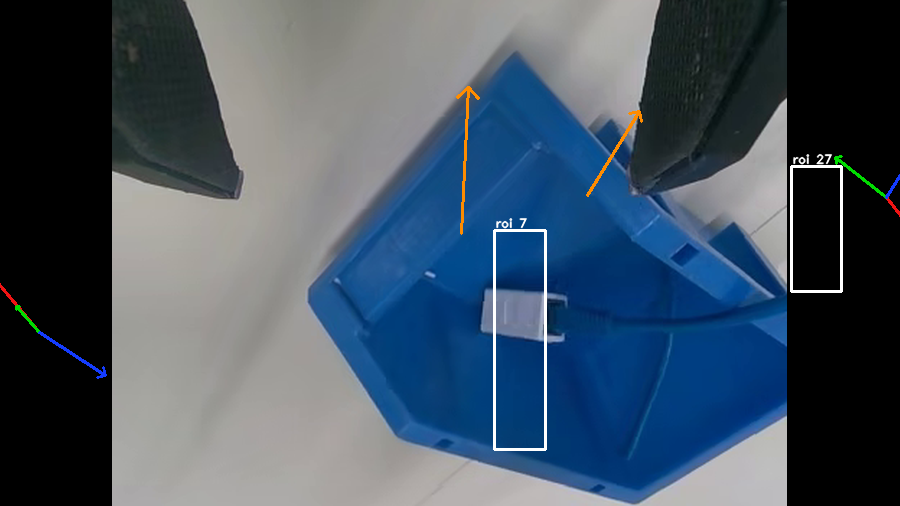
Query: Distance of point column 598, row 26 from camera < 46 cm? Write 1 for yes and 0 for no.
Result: 1
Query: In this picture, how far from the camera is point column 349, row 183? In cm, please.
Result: 21.7 cm
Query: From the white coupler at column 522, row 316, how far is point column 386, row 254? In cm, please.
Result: 7.5 cm
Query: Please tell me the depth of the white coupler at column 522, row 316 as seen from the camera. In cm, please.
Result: 23.9 cm
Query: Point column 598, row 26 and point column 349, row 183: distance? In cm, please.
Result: 10.6 cm
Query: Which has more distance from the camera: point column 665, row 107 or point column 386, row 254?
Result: Point column 386, row 254
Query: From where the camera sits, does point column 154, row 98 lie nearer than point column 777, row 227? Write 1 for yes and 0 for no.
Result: 1
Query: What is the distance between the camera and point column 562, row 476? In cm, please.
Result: 23.4 cm
